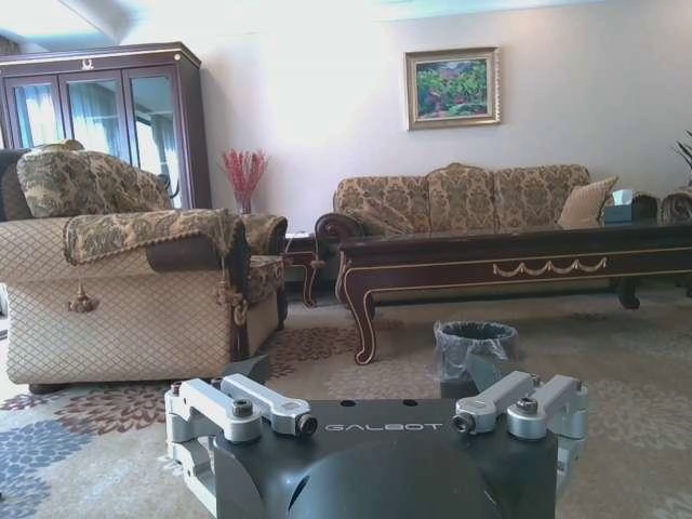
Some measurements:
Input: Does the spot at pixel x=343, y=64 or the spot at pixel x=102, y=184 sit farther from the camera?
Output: spot at pixel x=343, y=64
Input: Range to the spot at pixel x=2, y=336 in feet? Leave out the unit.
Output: 8.7
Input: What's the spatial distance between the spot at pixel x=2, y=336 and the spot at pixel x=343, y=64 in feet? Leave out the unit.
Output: 10.6
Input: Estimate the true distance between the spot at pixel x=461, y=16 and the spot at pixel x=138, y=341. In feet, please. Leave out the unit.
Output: 11.8
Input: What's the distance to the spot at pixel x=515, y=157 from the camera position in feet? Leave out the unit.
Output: 12.2
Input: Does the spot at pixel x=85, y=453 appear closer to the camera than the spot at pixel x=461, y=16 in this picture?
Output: yes
